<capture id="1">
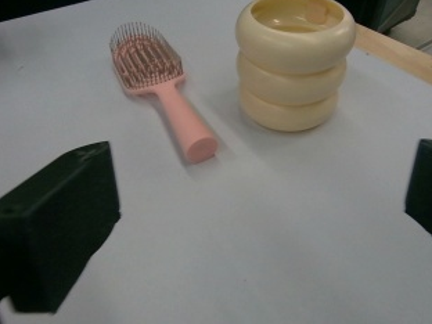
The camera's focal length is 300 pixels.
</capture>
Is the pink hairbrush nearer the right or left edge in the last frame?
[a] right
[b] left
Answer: b
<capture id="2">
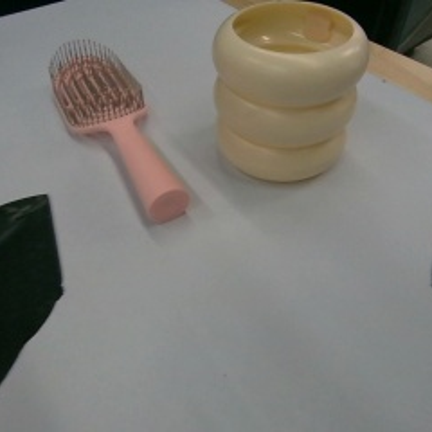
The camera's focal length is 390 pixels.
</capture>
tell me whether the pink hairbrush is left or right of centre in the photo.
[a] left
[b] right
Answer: a
